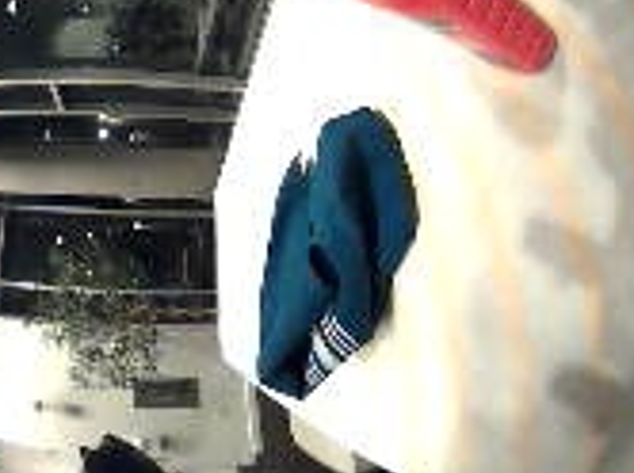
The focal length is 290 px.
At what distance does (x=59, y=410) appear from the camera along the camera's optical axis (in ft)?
6.95

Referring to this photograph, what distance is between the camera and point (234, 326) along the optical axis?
1.09 meters

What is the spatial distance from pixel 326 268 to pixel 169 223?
12.141ft

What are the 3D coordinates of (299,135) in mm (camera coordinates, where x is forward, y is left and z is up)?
(547, 29, 197)

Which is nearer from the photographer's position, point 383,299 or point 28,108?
point 383,299

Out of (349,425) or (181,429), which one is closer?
(349,425)

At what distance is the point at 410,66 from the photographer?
0.914ft

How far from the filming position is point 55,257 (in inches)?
75.36

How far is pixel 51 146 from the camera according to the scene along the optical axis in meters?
2.08

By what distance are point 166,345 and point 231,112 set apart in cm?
273.3

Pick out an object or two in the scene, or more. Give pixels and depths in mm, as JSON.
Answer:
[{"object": "blue cloth", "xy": [334, 246], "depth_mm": 304}]

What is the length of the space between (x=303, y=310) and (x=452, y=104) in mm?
240

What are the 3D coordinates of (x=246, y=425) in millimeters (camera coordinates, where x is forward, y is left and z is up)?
(3091, 694, -2259)

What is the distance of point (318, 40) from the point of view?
449mm

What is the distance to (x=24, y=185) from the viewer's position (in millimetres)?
1989

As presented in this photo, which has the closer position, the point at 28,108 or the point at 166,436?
the point at 28,108

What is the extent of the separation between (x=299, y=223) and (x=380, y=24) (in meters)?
0.28

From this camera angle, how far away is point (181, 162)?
2745 millimetres
